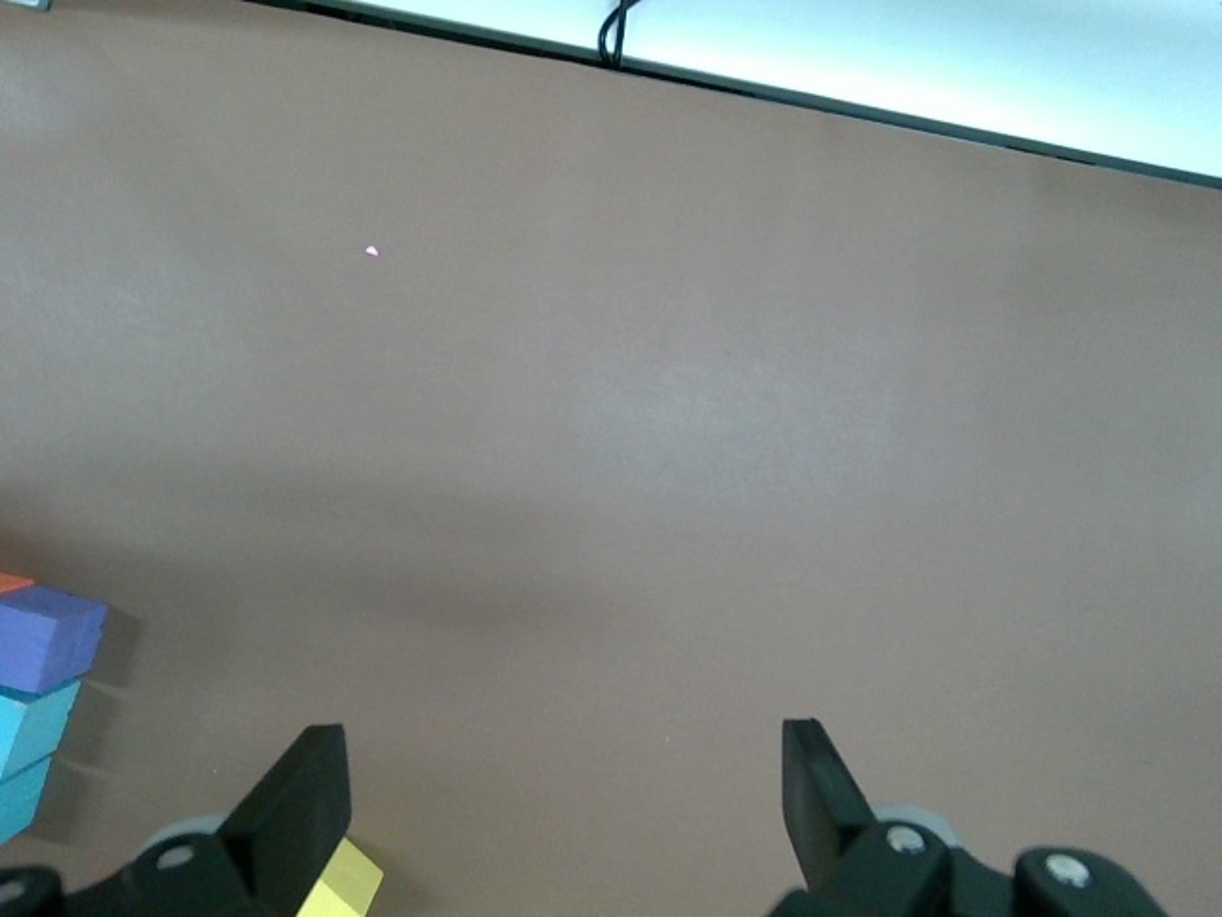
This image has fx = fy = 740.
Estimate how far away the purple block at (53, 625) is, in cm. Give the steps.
Physical span ≈ 7.8 cm
Endpoints: (53, 589), (53, 686)
Span in the image = 686 - 589 = 97 px
Distance from the camera = focal length · physical span / span in the image = 740 · 7.8 / 97 = 59.5 cm
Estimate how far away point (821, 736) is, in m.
0.140
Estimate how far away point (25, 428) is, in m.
0.604
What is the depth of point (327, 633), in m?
0.615
